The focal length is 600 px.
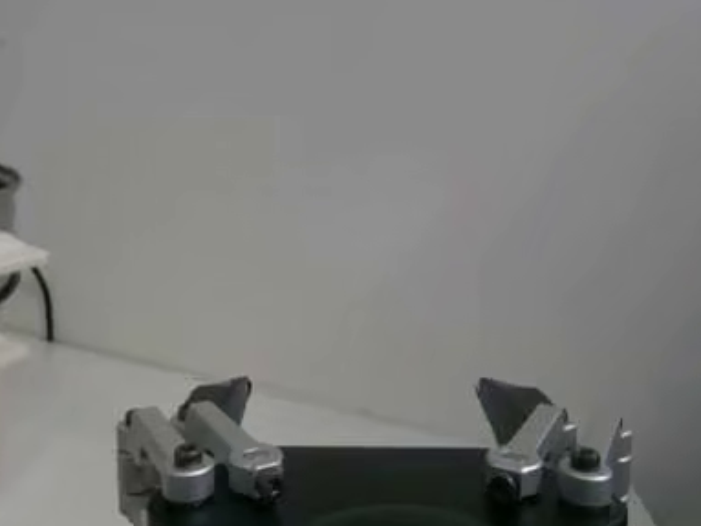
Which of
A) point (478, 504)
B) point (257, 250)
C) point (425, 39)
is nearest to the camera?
point (478, 504)

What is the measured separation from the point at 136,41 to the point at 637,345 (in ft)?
1.900

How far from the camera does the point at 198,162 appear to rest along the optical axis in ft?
2.016

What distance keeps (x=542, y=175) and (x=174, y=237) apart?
1.225 ft

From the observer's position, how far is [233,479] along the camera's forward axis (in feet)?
0.484

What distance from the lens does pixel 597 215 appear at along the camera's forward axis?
0.555 meters

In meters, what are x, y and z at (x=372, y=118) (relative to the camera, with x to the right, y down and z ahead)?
(0.021, -0.138, 0.570)

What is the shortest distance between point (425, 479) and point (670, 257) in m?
0.487

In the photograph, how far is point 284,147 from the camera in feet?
1.950

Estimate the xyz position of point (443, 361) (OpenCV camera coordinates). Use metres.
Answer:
(0.093, 0.098, 0.604)

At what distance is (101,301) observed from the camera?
2.141ft

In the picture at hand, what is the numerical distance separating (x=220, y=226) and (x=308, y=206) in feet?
0.315

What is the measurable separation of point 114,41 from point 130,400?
36.2cm

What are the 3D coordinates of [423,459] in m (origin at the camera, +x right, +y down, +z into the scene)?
(0.020, 0.054, 0.166)

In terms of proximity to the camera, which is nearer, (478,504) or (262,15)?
(478,504)

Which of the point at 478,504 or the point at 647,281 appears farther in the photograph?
the point at 647,281

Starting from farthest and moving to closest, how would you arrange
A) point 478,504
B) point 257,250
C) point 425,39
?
point 257,250, point 425,39, point 478,504

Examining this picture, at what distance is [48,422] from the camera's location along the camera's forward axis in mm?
514

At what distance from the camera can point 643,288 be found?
56.3cm

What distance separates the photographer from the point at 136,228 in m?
0.632

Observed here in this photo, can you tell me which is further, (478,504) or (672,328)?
(672,328)

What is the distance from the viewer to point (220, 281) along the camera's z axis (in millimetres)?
626

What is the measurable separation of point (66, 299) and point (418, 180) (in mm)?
408
